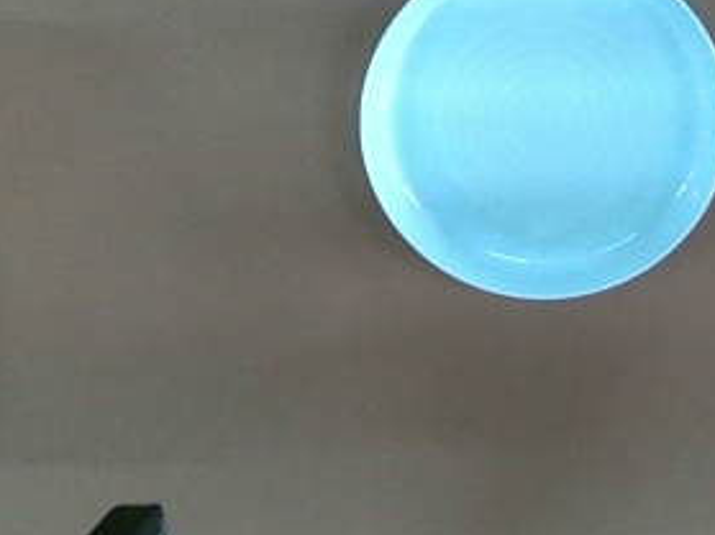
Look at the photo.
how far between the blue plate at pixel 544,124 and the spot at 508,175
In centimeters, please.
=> Roughly 3.3cm.
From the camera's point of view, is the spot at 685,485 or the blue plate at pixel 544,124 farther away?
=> The spot at 685,485.
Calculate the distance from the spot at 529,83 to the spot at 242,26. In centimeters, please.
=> Roughly 14.6cm.
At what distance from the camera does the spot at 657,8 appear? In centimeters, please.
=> Roughly 45.8cm.
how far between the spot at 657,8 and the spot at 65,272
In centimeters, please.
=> Roughly 34.5cm.
